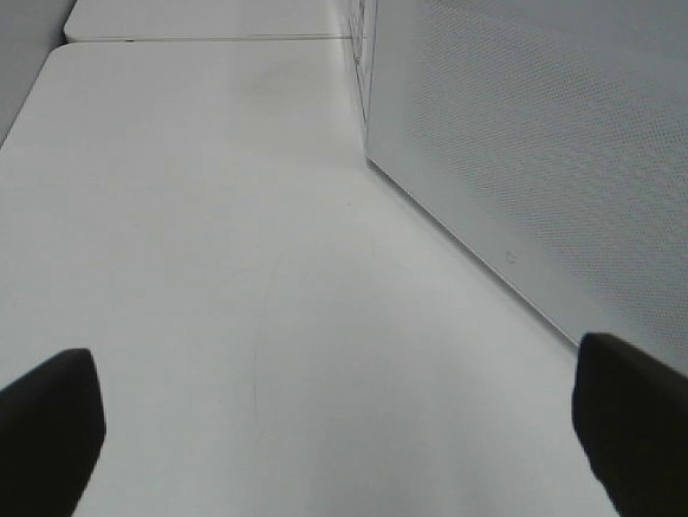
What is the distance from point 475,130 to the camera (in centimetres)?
40.7

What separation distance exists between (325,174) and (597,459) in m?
0.445

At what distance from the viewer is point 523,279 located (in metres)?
0.438

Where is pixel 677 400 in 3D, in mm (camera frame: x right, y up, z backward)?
(51, -22, -92)

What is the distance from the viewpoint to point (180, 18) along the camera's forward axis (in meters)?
0.717

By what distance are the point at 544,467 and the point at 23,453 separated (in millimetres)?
341

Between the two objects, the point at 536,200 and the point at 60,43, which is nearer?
the point at 536,200

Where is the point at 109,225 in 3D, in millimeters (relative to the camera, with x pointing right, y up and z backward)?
(-199, 28, -493)

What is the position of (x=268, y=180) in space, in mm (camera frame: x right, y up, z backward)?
(-69, 72, -534)

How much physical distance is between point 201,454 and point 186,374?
0.058 metres

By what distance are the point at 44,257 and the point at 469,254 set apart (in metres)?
0.345

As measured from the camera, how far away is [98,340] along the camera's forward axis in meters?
0.420

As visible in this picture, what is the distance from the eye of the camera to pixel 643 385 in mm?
99

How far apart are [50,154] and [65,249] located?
0.425ft

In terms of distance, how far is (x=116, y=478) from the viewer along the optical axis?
1.180 ft

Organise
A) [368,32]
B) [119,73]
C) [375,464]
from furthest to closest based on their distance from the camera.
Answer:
1. [119,73]
2. [368,32]
3. [375,464]

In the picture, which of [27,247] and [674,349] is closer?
[674,349]

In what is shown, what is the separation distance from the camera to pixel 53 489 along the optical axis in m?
0.103

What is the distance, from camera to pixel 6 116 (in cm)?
56.8

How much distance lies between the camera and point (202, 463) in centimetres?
36.7

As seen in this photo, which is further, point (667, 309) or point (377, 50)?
point (377, 50)

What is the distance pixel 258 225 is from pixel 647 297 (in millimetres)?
295

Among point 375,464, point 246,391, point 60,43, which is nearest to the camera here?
point 375,464
